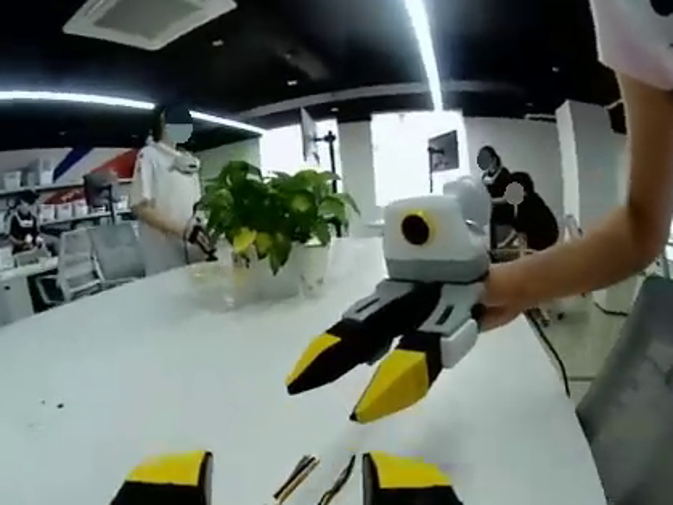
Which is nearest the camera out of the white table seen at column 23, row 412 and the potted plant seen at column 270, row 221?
It looks like the white table is nearer.
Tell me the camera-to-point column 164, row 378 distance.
39.6 cm, roughly.
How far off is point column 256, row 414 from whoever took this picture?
32.6 cm, roughly.
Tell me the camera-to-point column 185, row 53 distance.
323.0 cm.
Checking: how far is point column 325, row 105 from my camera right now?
I'd say 570.4 cm.
